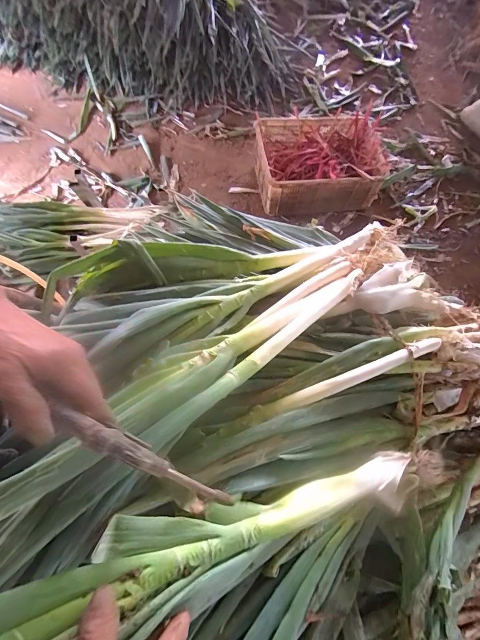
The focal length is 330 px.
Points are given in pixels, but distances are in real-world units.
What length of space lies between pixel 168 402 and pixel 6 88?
7.572 ft

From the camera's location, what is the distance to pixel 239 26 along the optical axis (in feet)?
5.91

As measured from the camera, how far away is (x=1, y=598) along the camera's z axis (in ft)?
0.89

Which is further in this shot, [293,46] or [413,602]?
[293,46]

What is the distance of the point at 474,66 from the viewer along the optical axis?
77.85 inches

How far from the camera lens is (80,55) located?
1.77 metres

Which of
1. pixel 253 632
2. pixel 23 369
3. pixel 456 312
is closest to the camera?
pixel 23 369

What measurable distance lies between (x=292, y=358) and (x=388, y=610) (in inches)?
16.75

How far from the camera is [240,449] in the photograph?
478 millimetres

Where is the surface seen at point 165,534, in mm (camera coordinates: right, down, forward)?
(-70, 211, 330)

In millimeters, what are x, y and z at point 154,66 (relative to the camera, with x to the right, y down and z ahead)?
(-403, -1265, 1756)

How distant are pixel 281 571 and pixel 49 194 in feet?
6.16

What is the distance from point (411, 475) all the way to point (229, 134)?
1894 millimetres

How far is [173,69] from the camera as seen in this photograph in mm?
1798

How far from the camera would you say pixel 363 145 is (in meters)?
1.64

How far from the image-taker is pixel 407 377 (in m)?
0.56

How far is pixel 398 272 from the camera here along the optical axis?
618mm

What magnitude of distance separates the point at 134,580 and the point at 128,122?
2.06 meters

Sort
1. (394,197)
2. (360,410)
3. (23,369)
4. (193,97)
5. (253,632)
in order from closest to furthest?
(23,369) < (253,632) < (360,410) < (394,197) < (193,97)

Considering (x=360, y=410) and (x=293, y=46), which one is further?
(x=293, y=46)

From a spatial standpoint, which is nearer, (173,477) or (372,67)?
(173,477)

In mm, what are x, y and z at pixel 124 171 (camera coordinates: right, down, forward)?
(-547, -728, 1735)

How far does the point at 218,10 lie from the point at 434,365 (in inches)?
83.57
